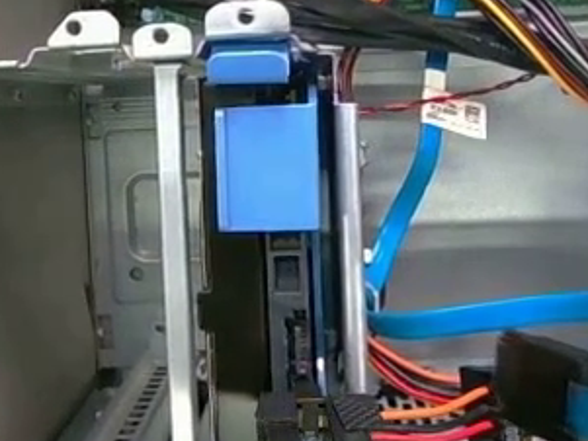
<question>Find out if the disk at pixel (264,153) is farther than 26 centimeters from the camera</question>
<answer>nope</answer>
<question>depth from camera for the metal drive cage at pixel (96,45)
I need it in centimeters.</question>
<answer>Its depth is about 15.9 centimeters.</answer>
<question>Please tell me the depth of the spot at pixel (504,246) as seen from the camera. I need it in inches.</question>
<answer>12.8 inches, roughly.</answer>
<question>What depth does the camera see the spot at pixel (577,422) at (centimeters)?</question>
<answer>11.6 centimeters or so.</answer>
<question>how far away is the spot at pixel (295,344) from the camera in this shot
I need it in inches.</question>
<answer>I'd say 6.8 inches.</answer>
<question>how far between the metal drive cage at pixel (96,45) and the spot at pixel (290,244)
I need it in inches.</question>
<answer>Close to 2.3 inches.</answer>
